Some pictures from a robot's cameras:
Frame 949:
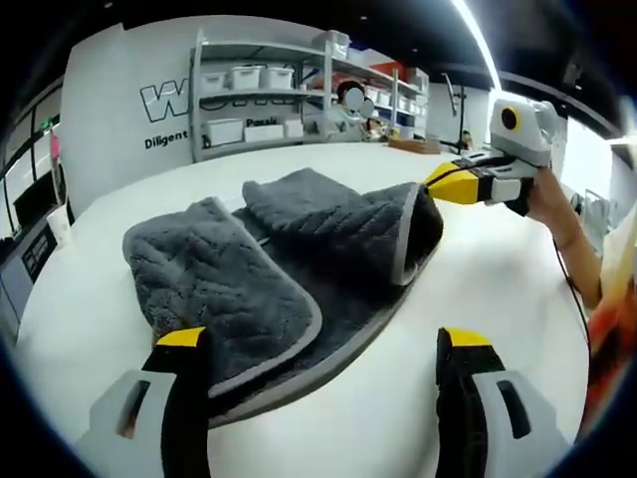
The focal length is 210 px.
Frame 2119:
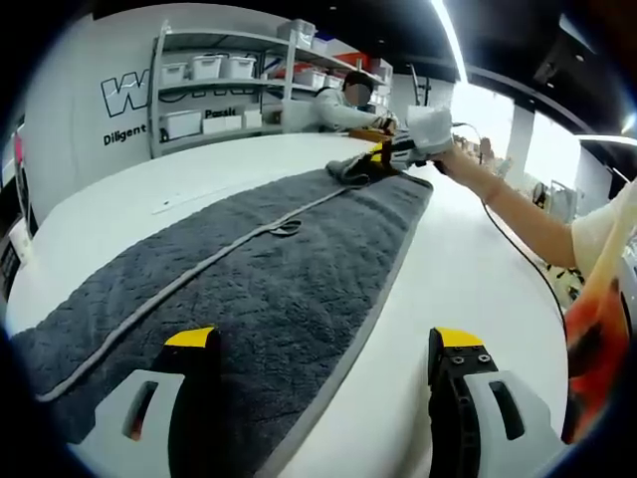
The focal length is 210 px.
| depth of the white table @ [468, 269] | 20.3 cm. |
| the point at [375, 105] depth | 374.0 cm. |
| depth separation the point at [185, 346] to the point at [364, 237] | 15.6 cm. |
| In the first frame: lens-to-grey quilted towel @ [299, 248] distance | 18.8 cm. |
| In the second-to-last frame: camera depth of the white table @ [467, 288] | 16.6 cm. |
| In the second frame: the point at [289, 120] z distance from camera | 139.9 cm. |
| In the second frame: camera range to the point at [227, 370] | 9.7 cm. |
